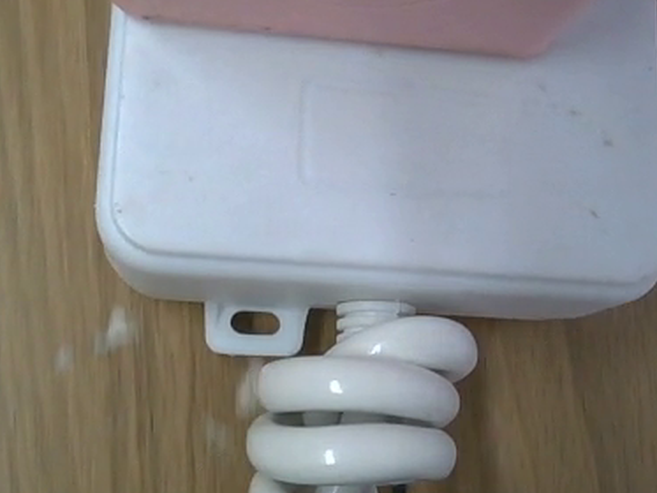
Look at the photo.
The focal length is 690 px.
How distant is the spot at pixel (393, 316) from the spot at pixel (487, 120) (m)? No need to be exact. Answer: I'd say 0.03 m.
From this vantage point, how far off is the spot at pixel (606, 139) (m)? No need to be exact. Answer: The spot at pixel (606, 139) sits about 0.10 m away.
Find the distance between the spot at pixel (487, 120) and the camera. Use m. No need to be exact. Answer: It's roughly 0.10 m from the lens.
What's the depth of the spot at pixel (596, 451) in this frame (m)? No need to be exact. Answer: I'd estimate 0.12 m.
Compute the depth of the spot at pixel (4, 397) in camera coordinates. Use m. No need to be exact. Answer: Looks like 0.10 m.
